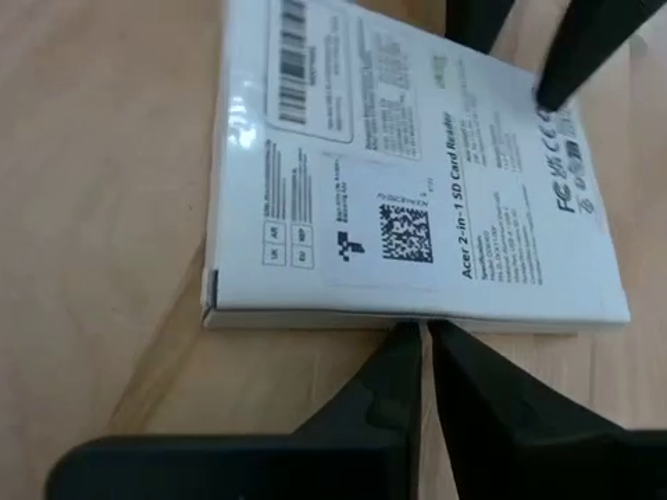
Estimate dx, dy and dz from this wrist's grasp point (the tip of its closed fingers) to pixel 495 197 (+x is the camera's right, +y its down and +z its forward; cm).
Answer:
(1.8, -3.3, 0.0)

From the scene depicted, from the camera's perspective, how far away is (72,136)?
0.280 ft

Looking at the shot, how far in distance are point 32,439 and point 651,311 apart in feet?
0.53

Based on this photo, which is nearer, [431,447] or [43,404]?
[43,404]

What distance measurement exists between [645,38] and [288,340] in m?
0.23

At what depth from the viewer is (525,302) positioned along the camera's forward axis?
0.10 metres

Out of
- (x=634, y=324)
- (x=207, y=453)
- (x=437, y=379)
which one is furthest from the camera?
(x=634, y=324)

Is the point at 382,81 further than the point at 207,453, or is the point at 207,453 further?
the point at 382,81

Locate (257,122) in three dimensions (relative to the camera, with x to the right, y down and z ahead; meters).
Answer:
(-0.015, -0.025, 0.091)

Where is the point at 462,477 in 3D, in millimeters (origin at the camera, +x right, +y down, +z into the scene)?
(24, 43, 82)

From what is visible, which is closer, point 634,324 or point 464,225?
point 464,225

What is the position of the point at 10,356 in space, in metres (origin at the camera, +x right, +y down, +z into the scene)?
(-0.049, 0.016, 0.074)

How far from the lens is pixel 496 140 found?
0.376 feet

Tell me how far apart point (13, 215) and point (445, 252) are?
0.262 ft

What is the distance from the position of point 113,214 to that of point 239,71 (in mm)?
37

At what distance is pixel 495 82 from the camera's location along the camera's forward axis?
122mm

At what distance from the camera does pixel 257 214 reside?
8.4cm

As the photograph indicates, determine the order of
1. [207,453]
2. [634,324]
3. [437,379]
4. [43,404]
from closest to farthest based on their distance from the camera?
[207,453] → [43,404] → [437,379] → [634,324]

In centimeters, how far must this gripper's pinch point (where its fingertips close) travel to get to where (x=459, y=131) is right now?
5.1

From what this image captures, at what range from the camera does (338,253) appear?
0.289ft

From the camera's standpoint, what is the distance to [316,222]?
88 mm

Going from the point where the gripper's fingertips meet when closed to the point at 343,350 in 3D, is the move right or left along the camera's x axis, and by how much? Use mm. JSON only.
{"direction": "left", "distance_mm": 20}

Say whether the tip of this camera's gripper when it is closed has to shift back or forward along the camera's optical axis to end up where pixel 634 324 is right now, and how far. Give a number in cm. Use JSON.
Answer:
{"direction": "forward", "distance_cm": 2.4}

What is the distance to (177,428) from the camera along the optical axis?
0.08 meters

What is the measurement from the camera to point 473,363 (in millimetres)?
78

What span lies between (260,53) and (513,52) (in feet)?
0.33
